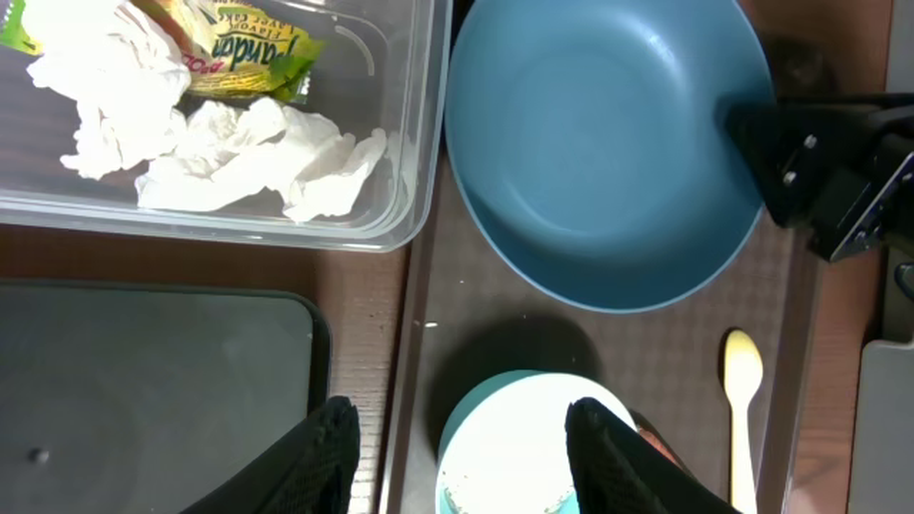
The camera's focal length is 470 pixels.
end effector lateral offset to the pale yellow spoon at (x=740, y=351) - Right by 200 mm
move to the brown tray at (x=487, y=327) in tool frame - Right by 17 mm; down by 90 mm; forward by 164 mm
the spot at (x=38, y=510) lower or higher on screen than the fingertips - Lower
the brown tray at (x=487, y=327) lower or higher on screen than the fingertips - Higher
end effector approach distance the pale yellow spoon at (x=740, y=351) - 196 mm
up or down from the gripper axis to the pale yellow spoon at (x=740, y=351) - Down
